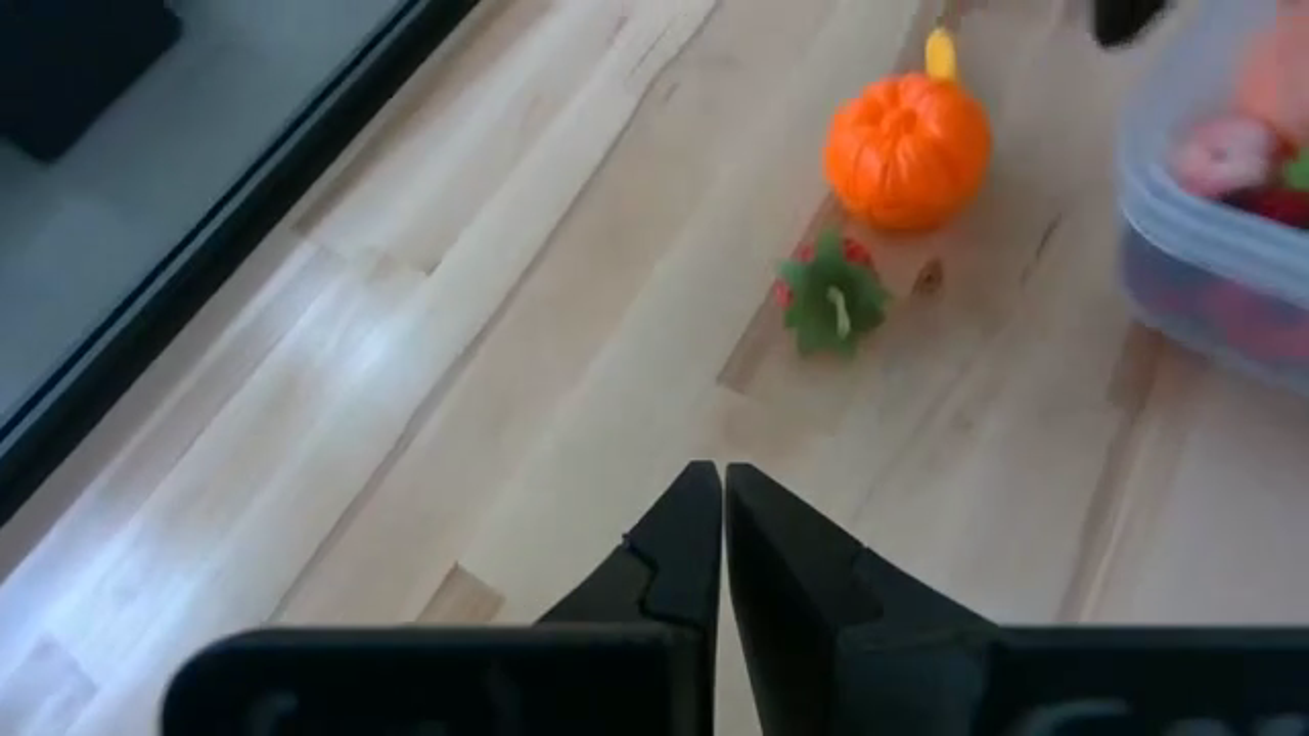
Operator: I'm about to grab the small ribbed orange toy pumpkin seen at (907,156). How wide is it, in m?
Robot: About 0.052 m.
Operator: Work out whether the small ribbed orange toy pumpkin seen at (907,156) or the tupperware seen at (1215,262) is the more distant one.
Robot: I think the small ribbed orange toy pumpkin.
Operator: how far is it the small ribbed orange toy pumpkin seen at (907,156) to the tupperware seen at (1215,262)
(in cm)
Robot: Looks like 8.9 cm.
